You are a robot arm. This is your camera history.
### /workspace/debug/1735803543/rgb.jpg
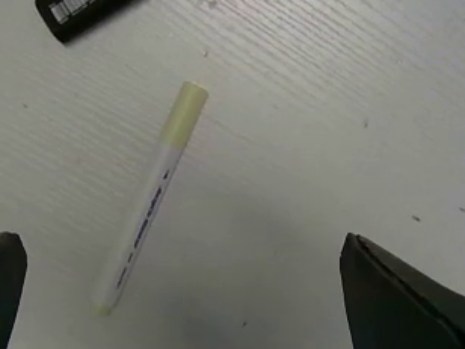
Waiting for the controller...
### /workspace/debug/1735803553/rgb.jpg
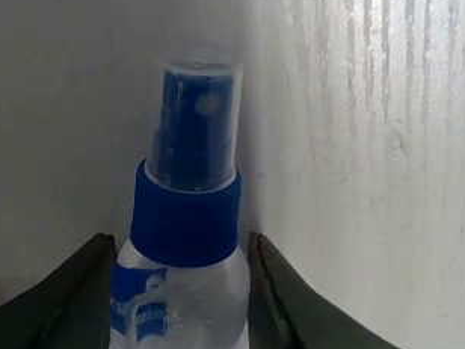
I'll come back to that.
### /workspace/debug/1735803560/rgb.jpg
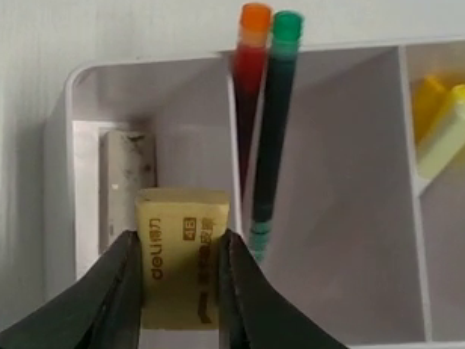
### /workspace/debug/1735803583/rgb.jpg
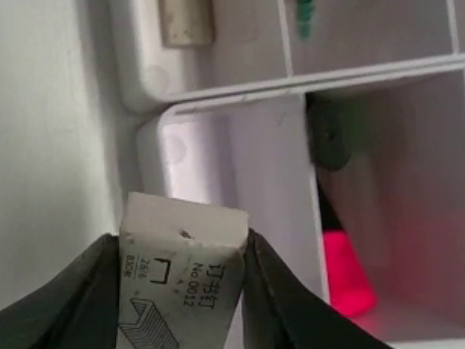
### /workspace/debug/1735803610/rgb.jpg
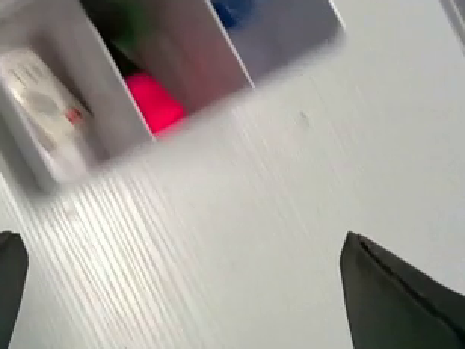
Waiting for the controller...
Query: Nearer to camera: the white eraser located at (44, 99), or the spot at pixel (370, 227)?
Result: The white eraser located at (44, 99).
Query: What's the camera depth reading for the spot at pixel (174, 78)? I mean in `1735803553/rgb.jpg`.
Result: I'd say 4.4 inches.
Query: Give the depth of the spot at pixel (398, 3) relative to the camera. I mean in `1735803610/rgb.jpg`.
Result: The camera is 19.0 inches from the spot at pixel (398, 3).
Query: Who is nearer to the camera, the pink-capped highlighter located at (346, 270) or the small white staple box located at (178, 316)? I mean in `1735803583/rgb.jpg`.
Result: The small white staple box is closer.
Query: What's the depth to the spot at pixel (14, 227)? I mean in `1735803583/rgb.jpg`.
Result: I'd say 10.5 inches.
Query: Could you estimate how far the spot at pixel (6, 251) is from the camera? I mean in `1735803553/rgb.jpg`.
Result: That's 6.0 inches.
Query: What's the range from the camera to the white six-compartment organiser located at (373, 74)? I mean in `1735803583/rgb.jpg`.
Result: Roughly 8.0 inches.
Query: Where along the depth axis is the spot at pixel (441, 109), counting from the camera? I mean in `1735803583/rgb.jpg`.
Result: Somewhere near 8.4 inches.
